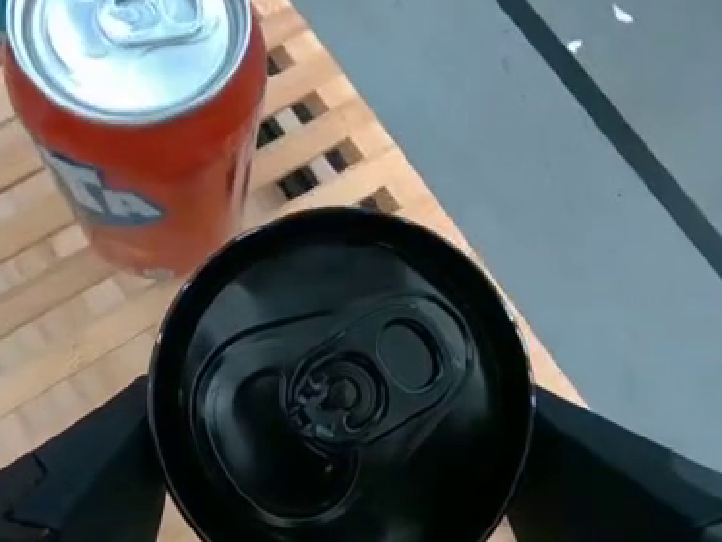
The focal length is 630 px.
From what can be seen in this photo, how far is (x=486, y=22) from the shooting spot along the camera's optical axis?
1515 millimetres

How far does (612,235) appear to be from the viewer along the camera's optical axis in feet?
4.685

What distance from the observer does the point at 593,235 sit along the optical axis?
1418 mm

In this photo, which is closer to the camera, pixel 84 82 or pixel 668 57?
pixel 84 82

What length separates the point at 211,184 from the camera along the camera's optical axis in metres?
0.165

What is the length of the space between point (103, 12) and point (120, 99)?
22 millimetres

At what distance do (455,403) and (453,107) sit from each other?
1.398 metres

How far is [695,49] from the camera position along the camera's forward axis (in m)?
1.625

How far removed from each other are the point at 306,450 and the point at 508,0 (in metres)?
1.635

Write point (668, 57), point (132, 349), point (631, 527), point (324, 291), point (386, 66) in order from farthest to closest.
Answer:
point (668, 57) > point (386, 66) > point (132, 349) > point (324, 291) > point (631, 527)

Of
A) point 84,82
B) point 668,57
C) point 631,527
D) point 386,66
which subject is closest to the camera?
point 631,527

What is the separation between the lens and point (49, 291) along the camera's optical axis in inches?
9.15

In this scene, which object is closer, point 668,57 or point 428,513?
point 428,513

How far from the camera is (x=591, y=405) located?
4.290 ft

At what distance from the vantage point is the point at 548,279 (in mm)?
1363

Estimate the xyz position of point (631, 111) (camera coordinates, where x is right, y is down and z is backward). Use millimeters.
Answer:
(608, -362, -1533)

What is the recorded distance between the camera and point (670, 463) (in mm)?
76

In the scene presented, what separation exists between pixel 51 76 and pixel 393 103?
131.1 cm

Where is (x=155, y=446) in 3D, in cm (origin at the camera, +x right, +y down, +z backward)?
(-2.8, 2.4, -8.4)

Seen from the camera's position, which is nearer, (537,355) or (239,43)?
(239,43)

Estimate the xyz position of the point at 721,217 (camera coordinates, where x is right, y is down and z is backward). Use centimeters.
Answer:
(78.7, -11.6, -150.4)

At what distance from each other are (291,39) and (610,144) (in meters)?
1.351
